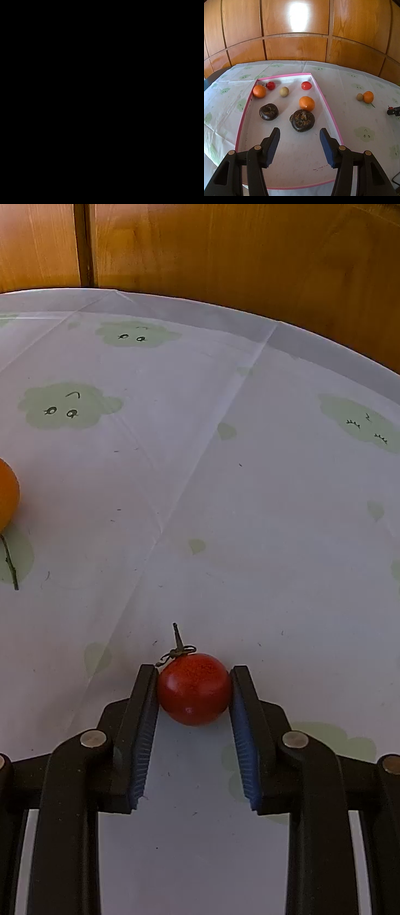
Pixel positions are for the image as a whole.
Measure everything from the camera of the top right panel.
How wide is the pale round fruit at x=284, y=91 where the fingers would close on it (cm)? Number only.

2.6

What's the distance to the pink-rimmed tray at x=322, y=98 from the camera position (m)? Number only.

0.212

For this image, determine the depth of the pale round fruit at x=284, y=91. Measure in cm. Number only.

24.2

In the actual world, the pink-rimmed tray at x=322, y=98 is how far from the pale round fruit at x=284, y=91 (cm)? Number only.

10.2

